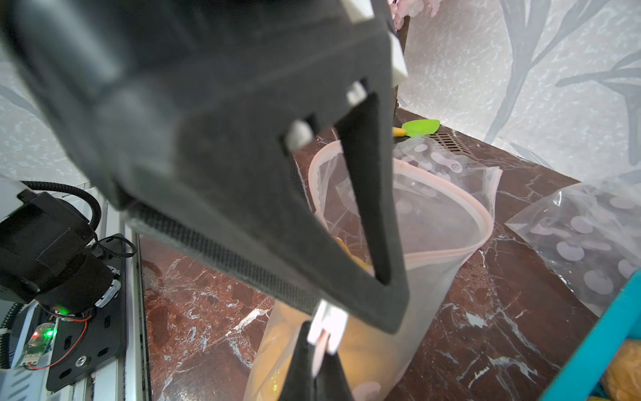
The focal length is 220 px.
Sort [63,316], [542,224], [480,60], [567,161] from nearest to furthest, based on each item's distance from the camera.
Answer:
1. [63,316]
2. [542,224]
3. [567,161]
4. [480,60]

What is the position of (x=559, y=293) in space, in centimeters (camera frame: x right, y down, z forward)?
(30.4, 10.5, 27.7)

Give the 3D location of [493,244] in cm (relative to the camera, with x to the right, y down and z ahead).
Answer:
(26.6, 5.8, 33.1)

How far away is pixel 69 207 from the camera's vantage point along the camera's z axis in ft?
0.803

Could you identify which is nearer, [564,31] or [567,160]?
[564,31]

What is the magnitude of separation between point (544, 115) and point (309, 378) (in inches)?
24.56

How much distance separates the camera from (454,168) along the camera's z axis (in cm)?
42.2

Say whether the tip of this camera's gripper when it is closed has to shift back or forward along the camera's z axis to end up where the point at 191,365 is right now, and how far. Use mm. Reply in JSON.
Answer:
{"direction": "forward", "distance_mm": 153}

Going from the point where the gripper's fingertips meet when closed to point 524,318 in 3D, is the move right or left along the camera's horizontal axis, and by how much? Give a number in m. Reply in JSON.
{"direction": "right", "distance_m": 0.244}

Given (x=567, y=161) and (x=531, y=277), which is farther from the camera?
(x=567, y=161)

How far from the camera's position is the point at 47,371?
0.250 meters

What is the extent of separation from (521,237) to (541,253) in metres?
0.027

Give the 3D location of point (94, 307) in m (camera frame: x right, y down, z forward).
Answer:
(-0.280, 0.125, 0.288)

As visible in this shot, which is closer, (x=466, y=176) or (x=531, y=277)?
(x=531, y=277)

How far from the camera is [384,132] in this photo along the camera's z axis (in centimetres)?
6.1

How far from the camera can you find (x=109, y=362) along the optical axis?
25.5 centimetres

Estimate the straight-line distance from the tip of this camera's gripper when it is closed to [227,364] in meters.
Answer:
0.213

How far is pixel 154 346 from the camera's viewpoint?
0.868ft

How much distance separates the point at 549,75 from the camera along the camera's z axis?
1.358 feet

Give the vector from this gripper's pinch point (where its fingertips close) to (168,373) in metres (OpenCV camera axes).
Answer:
(-0.159, 0.123, 0.150)

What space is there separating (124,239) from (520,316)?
1.851 ft

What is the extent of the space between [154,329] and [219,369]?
104 millimetres

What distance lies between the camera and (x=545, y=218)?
1.101 feet

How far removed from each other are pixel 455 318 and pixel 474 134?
1.531ft

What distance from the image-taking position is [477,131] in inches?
21.60

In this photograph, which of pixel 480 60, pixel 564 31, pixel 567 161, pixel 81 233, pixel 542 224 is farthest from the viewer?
pixel 480 60

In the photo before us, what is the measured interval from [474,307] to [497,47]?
1.604 ft
